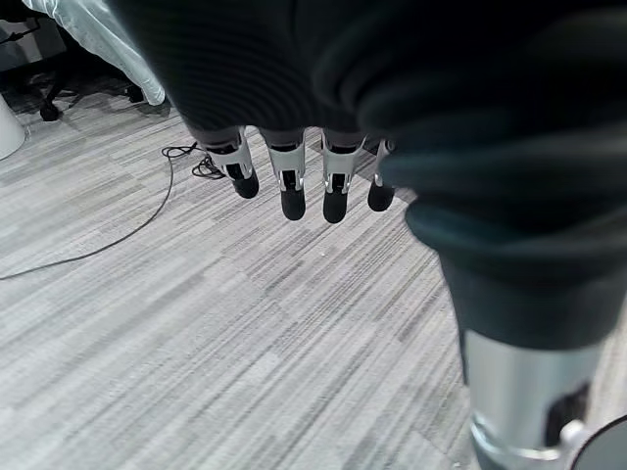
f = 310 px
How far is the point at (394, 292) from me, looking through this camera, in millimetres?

~721 mm

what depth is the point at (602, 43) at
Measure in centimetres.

~3.9 cm

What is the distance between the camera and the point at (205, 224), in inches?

~31.3 in

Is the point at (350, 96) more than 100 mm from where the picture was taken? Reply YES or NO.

NO

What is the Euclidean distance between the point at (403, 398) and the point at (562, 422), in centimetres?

~56.1 cm

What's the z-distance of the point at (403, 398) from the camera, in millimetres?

~575 mm

